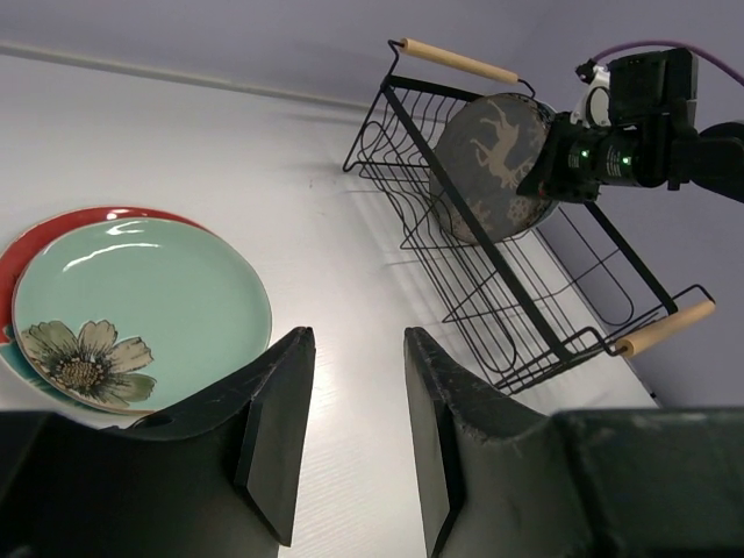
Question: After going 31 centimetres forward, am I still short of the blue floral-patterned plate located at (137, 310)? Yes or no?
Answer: No.

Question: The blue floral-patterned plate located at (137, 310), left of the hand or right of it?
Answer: left

